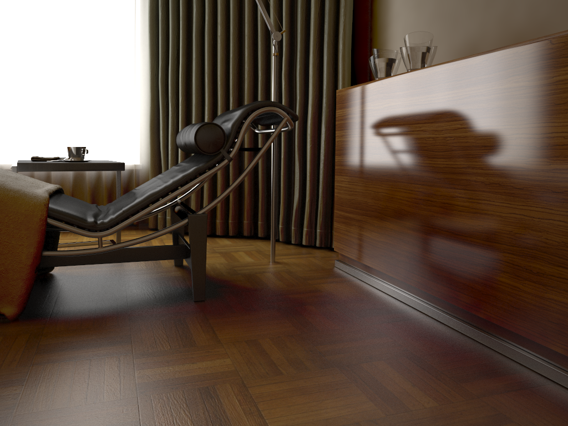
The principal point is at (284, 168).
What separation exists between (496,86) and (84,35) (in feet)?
9.66

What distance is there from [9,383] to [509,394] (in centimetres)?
124

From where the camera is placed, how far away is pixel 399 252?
1.93 metres

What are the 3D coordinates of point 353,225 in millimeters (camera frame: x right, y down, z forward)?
(325, 264, 2290)

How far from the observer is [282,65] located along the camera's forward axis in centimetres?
315

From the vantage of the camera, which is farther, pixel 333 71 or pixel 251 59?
pixel 251 59

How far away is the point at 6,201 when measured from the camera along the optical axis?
5.51 ft

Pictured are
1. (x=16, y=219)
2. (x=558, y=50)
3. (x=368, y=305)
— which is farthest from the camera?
(x=368, y=305)

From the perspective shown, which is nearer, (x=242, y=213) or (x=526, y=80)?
(x=526, y=80)

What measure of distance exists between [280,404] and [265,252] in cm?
170

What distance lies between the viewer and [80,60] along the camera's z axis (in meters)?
3.45

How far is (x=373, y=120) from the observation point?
2.12 metres

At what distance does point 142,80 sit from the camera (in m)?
3.57

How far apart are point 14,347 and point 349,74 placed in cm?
219

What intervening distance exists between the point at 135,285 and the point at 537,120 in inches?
65.6

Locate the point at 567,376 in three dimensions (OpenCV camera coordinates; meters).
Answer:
(0.71, 0.52, 1.23)

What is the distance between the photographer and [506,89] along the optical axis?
4.61 feet

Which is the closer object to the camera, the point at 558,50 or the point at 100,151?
the point at 558,50

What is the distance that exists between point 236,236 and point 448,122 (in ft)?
6.63

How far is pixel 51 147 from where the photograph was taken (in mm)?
3404

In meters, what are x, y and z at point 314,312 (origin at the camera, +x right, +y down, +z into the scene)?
(0.11, 0.52, 1.79)

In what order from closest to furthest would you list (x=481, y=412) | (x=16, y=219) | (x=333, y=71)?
1. (x=481, y=412)
2. (x=16, y=219)
3. (x=333, y=71)

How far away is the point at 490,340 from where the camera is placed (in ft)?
4.85
